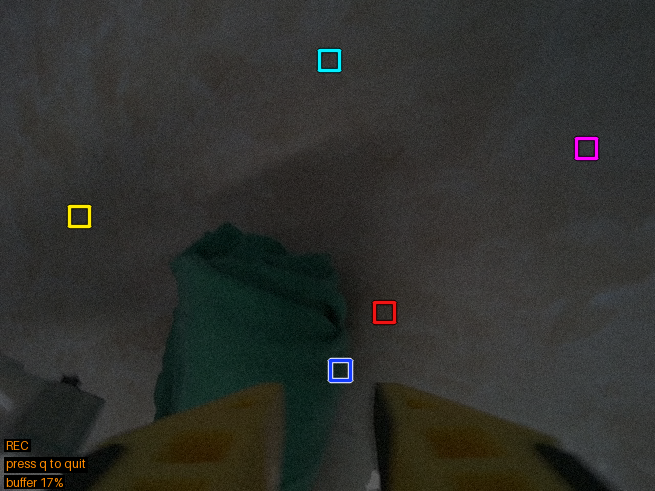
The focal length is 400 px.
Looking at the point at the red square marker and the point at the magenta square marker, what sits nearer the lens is the point at the magenta square marker.
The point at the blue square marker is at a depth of 6.8 inches.
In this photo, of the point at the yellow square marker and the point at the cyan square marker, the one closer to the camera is the point at the cyan square marker.
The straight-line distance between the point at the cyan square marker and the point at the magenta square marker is 5.5 inches.
